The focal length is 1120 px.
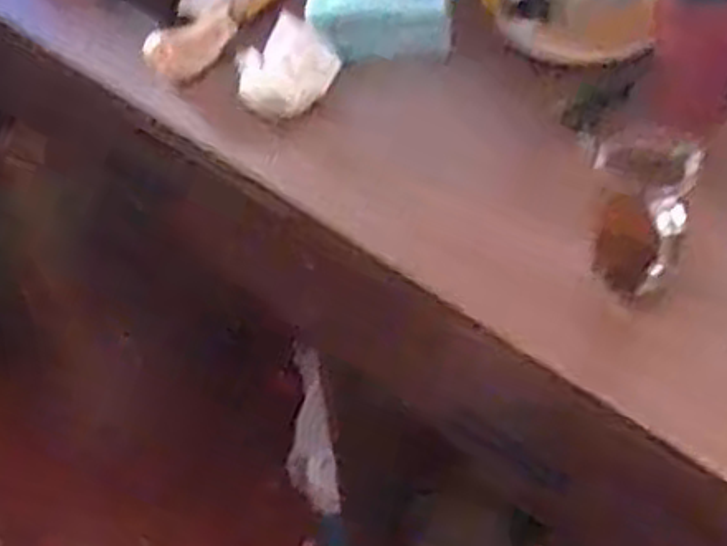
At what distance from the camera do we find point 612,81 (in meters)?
1.085

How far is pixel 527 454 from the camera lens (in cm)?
137.7

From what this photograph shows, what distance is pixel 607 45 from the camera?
43.15 inches

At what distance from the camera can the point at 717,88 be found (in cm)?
102.7

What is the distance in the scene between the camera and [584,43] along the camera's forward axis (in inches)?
43.74

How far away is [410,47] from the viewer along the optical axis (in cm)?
115.9

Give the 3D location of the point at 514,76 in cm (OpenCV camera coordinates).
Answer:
(15.3, -19.8, 114.2)

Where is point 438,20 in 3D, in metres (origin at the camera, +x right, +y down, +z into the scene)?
(0.076, -0.257, 1.154)

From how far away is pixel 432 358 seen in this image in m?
1.491

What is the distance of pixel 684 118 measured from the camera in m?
1.042

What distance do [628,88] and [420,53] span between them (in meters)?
0.219

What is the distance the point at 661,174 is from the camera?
0.831m

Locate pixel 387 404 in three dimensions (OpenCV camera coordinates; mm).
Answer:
(33, 185, 1556)
